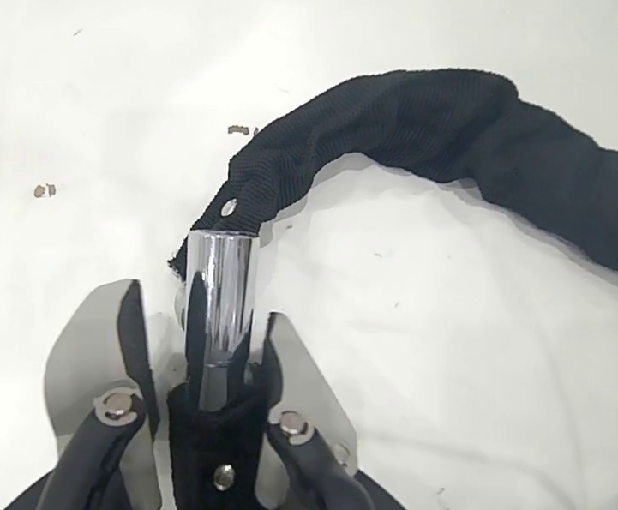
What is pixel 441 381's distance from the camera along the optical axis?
0.443ft

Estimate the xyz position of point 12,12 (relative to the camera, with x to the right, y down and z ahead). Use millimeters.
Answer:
(-135, -116, 177)

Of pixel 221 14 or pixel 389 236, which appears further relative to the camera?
pixel 221 14

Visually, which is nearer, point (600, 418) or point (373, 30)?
point (600, 418)

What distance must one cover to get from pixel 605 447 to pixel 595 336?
3.4cm

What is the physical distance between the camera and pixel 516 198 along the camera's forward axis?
147mm

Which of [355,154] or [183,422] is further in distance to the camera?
[355,154]

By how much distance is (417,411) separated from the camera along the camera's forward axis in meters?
0.131

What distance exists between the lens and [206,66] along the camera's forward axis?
171 millimetres

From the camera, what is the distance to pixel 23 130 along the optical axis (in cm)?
15.6

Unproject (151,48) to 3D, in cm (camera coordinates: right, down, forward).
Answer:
(-6.5, -8.6, 17.3)

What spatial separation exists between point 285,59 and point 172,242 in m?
0.085

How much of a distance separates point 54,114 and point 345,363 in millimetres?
151

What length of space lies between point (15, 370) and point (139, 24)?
0.499ft

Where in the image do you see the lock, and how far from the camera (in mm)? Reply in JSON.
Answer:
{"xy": [221, 293], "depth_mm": 107}

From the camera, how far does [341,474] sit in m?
0.077

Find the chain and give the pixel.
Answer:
[540,146]

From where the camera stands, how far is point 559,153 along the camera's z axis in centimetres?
14.3

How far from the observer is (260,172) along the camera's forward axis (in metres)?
0.132
